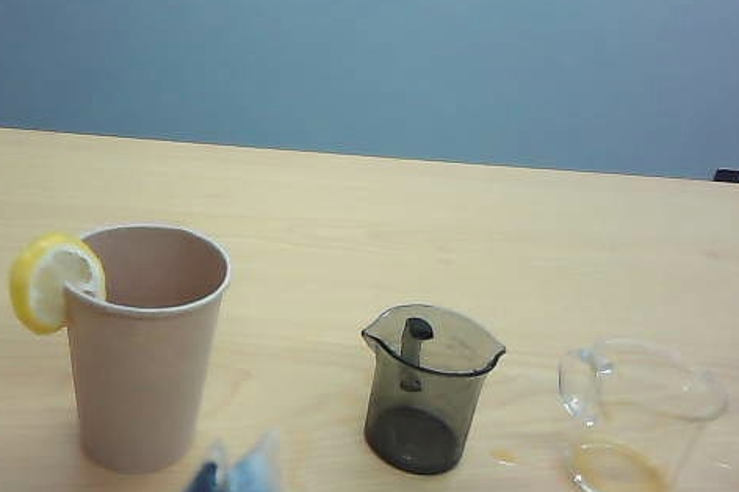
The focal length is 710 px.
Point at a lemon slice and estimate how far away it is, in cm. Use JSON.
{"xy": [54, 281], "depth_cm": 28.0}
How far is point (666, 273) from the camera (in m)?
0.579
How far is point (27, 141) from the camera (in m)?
0.673
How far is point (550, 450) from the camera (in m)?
0.367
